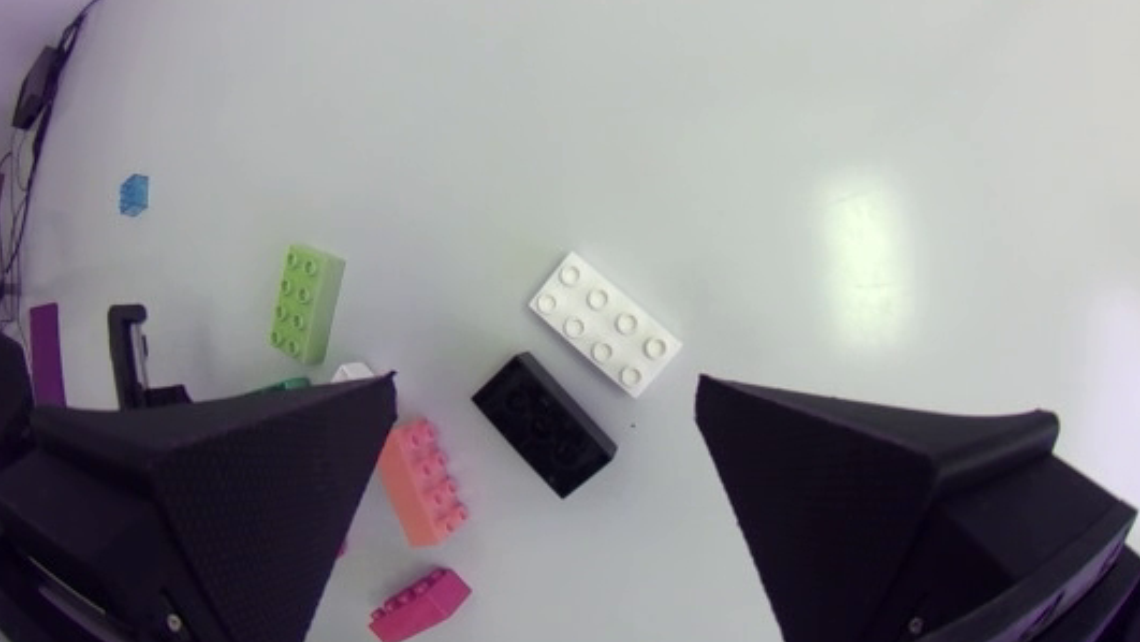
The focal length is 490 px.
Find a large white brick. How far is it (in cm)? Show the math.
Pixel: (606, 321)
Edge pixels: (548, 279), (660, 373)
Span in the image = sqrt((660 - 548)**2 + (373 - 279)**2) = 146 px
True span ~ 6.3 cm
Depth = focal length * true span / span in the image = 490 * 6.3 / 146 = 21.1 cm
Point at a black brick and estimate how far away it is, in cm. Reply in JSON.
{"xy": [554, 424], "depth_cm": 20.7}
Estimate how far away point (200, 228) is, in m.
0.31
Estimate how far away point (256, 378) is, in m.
0.28
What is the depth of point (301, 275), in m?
0.25
